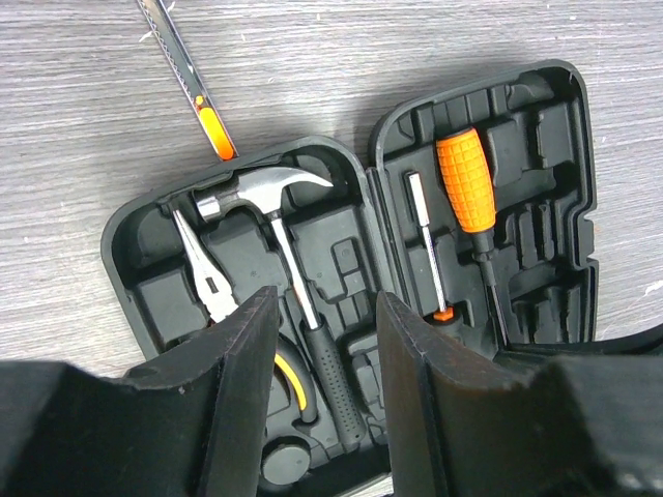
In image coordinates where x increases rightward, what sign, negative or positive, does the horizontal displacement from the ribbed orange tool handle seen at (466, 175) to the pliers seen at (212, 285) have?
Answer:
negative
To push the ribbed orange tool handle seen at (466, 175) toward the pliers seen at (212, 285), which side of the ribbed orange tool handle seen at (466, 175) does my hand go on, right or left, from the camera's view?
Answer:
right
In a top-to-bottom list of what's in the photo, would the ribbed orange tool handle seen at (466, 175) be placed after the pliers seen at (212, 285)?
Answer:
no
